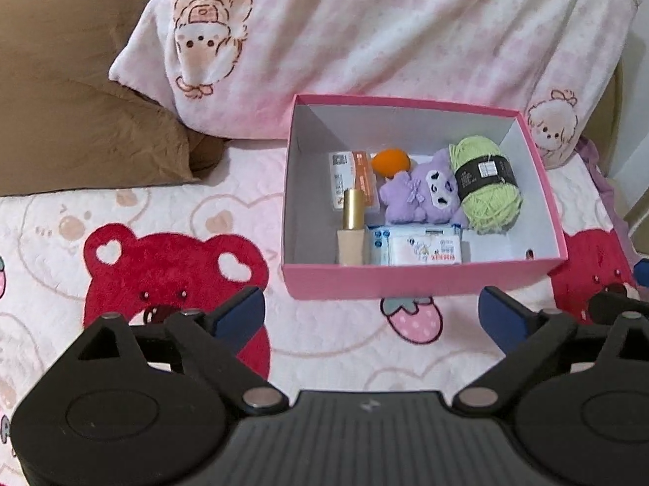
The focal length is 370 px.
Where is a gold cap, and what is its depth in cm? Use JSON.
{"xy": [354, 197], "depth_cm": 40.1}
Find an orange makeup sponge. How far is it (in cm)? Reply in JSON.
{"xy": [393, 160], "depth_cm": 45.6}
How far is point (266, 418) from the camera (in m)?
0.054
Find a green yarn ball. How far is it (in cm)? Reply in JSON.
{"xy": [491, 209], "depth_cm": 41.3}
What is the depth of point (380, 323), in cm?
38.7
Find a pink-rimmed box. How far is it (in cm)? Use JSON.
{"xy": [327, 124], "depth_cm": 44.3}
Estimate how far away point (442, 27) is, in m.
0.390
